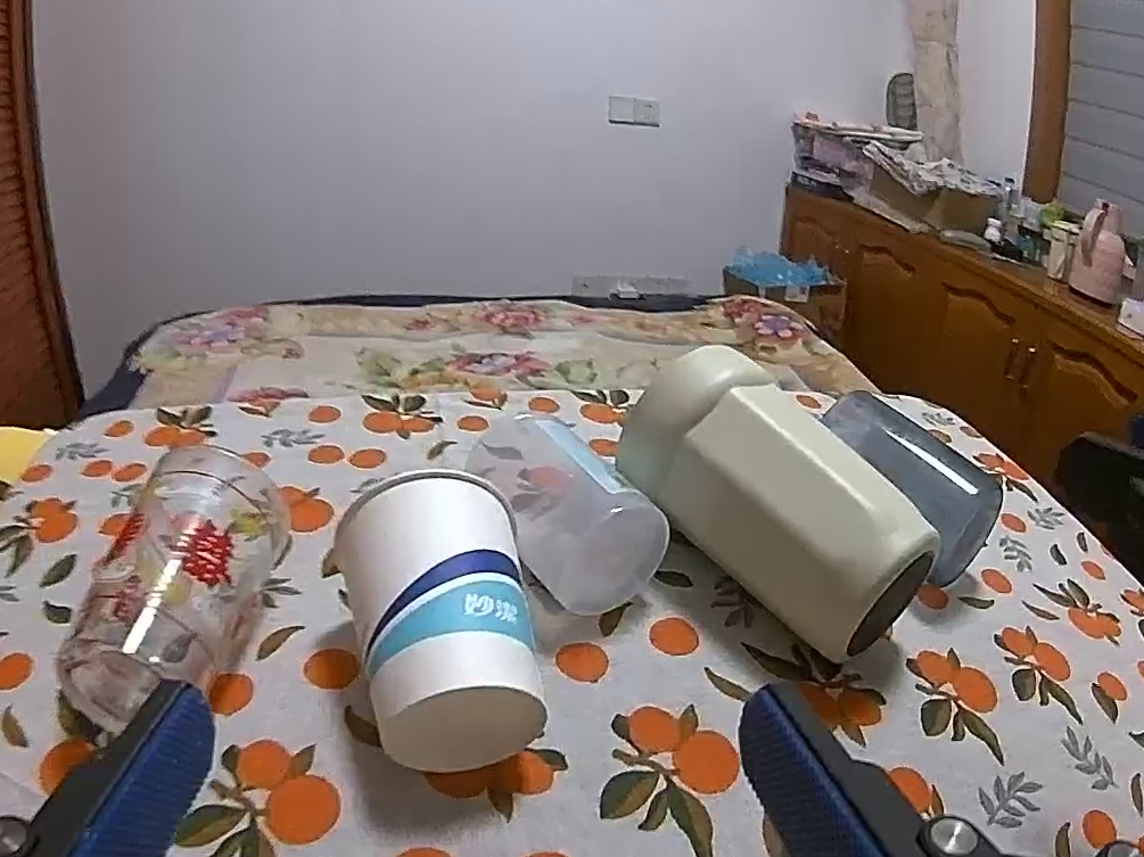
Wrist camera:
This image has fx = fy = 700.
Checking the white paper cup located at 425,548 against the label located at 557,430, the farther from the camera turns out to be the label.
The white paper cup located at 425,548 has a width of 55 mm.
